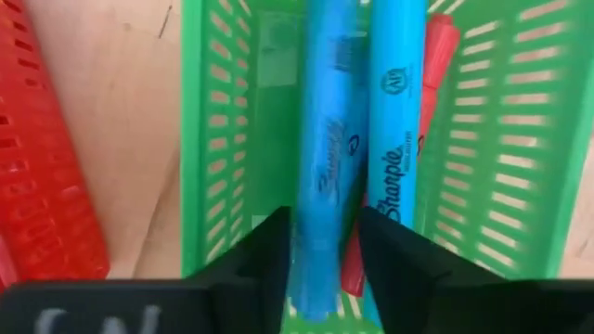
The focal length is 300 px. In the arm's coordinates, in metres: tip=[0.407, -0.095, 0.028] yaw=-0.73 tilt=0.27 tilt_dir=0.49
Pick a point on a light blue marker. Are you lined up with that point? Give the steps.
Light blue marker: pixel (325, 158)
Going straight down, the gripper lands at: (327, 221)
Error right in the picture ≈ -0.001 m
Error up in the picture ≈ 0.024 m
Picture right, in the arm's axes = (cos(yaw), sin(yaw)) = (cos(-0.73), sin(-0.73)) = (0.745, -0.667)
Picture up, in the arm's axes = (-sin(yaw), cos(yaw)) = (0.667, 0.745)
Move = error right × picture right + error up × picture up = -0.001 × (0.745, -0.667) + 0.024 × (0.667, 0.745) = (0.015, 0.019) m
New position = tip + move = (0.407, -0.095) + (0.015, 0.019) = (0.422, -0.076) m
Length of the move = √(0.015² + 0.019²) = 0.024 m
Lined up (within 0.02 m)? 0.024 ≥ 0.02, so no
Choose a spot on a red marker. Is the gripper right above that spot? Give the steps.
Red marker: pixel (436, 65)
Going straight down, the gripper lands at: (327, 221)
Error right in the picture ≈ 0.041 m
Error up in the picture ≈ 0.058 m
Picture right, in the arm's axes = (cos(yaw), sin(yaw)) = (cos(-0.73), sin(-0.73)) = (0.745, -0.667)
Picture up, in the arm's axes = (-sin(yaw), cos(yaw)) = (0.667, 0.745)
Move = error right × picture right + error up × picture up = 0.041 × (0.745, -0.667) + 0.058 × (0.667, 0.745) = (0.069, 0.016) m
New position = tip + move = (0.407, -0.095) + (0.069, 0.016) = (0.476, -0.079) m
Length of the move = √(0.069² + 0.016²) = 0.071 m
Lined up (within 0.02 m)? 0.071 ≥ 0.02, so no
